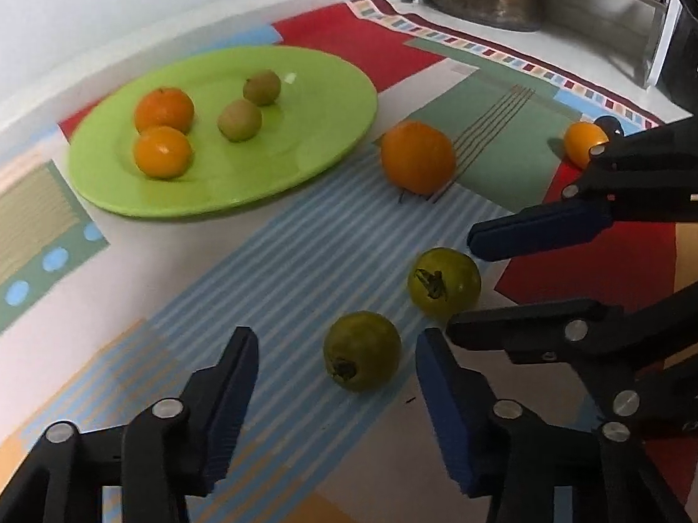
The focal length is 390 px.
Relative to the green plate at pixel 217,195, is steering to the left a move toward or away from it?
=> toward
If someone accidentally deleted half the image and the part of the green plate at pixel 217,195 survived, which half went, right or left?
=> right
